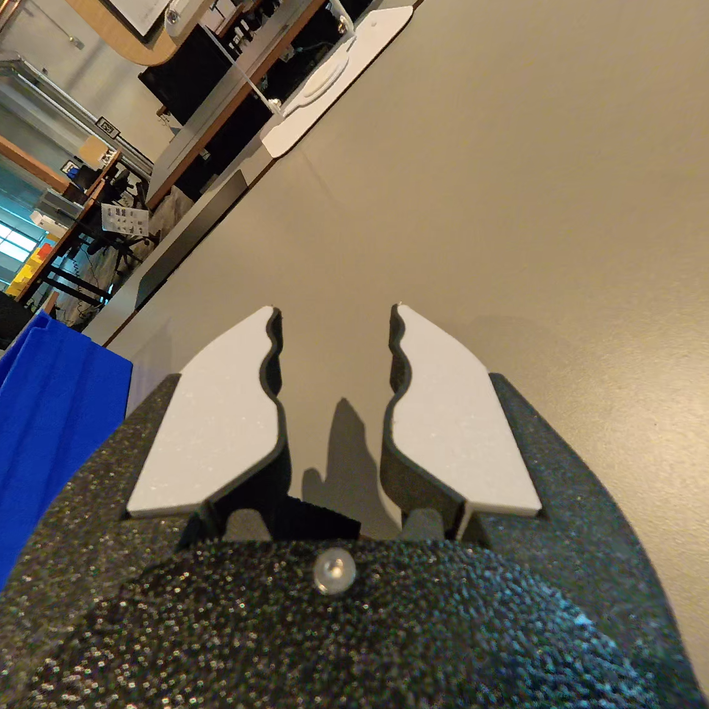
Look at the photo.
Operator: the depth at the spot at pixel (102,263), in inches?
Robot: Estimated at 177.2 inches.
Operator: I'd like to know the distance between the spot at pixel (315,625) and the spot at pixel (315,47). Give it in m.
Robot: ~1.822 meters
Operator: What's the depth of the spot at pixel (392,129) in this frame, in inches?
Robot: Somewhere near 11.2 inches.
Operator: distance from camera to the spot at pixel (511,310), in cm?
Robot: 15.4 centimeters, roughly.
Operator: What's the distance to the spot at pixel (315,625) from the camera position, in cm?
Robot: The camera is 4.6 centimeters from the spot at pixel (315,625).
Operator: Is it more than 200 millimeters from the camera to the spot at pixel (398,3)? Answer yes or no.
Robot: yes
